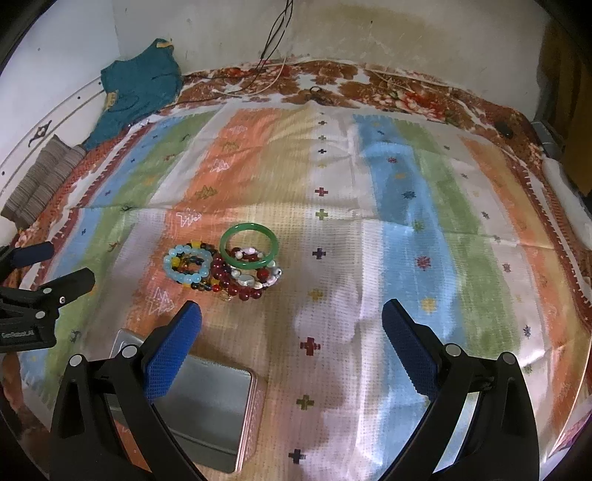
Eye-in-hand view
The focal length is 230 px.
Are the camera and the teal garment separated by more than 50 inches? no
